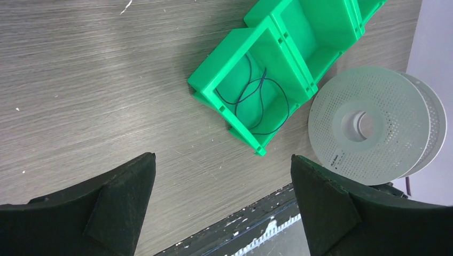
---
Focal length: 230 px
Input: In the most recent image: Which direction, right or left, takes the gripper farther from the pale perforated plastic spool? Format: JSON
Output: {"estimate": "left"}
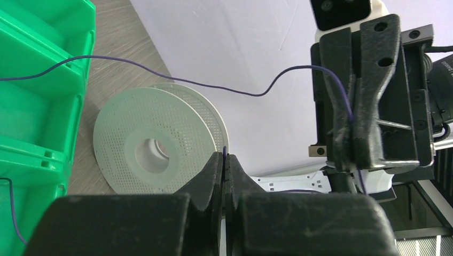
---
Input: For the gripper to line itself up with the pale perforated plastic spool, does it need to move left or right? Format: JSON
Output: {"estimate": "left"}
